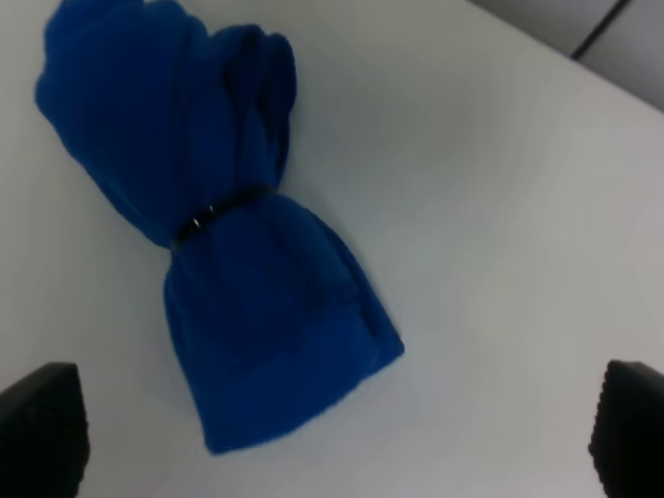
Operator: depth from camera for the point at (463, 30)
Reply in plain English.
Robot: From the viewpoint of this photo, the point at (463, 30) is 25 cm away.
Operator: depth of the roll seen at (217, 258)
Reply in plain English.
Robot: The range from the camera to the roll seen at (217, 258) is 20 cm.
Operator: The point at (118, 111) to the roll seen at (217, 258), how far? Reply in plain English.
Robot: Going straight from the point at (118, 111) to the roll seen at (217, 258) covers 6 cm.
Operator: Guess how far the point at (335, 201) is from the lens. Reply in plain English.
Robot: Relative to the camera, the point at (335, 201) sits at a depth of 24 cm.
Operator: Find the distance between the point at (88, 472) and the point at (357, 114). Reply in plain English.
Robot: The real-world distance between the point at (88, 472) and the point at (357, 114) is approximately 17 cm.
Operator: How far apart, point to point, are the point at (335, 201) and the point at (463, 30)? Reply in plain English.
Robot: The straight-line distance between the point at (335, 201) and the point at (463, 30) is 8 cm.
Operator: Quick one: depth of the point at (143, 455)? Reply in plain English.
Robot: Seen from the camera, the point at (143, 455) lies at a depth of 23 cm.
